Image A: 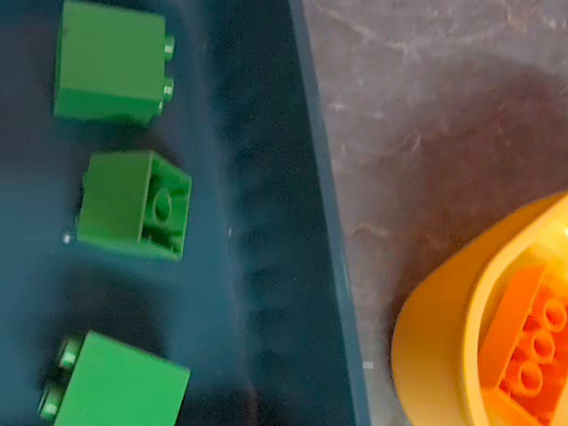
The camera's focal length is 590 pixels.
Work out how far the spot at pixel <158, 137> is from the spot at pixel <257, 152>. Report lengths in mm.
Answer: 43
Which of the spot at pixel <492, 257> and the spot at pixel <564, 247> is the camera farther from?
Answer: spot at pixel <564, 247>
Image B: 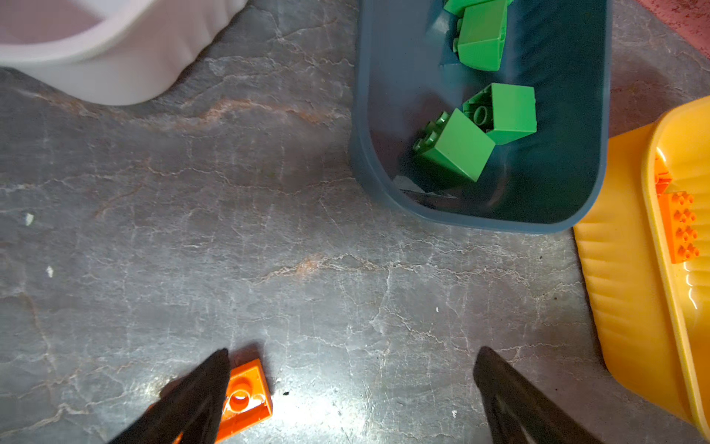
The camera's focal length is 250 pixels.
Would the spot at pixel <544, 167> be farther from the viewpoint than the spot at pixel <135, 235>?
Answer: yes
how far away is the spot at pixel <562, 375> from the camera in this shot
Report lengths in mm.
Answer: 230
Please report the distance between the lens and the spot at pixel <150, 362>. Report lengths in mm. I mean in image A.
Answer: 198
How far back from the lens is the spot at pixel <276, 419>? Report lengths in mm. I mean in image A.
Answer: 232
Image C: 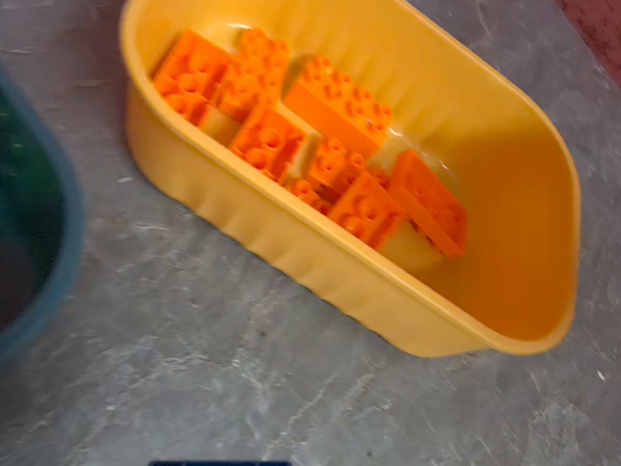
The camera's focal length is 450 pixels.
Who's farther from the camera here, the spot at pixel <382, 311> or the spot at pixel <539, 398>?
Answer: spot at pixel <539, 398>
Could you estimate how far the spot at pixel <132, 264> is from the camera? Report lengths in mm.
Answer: 206
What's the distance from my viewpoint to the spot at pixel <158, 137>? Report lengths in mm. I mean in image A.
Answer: 242
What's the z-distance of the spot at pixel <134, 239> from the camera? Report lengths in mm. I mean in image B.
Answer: 150
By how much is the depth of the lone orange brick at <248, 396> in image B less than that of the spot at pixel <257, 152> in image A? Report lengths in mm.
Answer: 82
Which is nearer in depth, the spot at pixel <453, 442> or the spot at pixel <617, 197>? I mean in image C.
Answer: spot at pixel <453, 442>
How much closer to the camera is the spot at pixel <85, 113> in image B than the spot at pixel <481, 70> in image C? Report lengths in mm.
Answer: 151
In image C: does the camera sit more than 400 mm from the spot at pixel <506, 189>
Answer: no
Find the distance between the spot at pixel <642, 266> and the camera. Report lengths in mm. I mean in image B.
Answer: 184
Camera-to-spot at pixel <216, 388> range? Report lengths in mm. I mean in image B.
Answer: 86
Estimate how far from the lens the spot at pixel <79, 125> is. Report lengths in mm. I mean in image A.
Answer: 229
